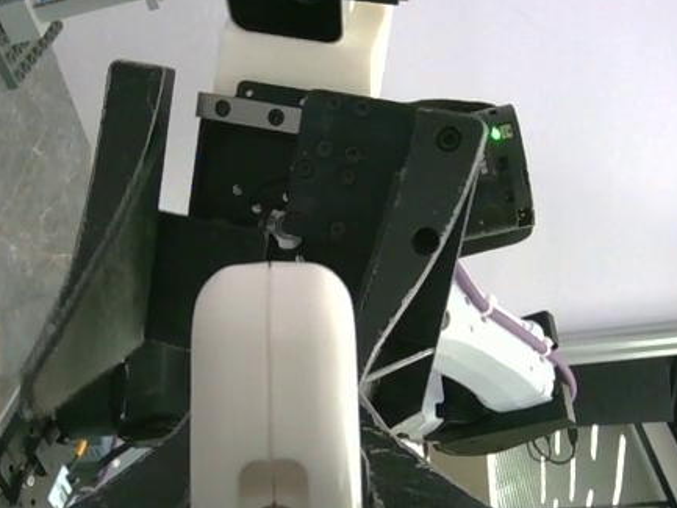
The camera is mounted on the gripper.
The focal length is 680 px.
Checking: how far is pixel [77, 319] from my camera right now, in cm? Depth: 18.0 centimeters.
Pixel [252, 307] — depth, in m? That's 0.077 meters.
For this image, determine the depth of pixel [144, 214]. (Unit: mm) 217 millimeters, roughly.
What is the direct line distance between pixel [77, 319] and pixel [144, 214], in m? ~0.049 meters
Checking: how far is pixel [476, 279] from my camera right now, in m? 0.854 meters, roughly.
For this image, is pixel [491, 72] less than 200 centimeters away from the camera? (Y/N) Y
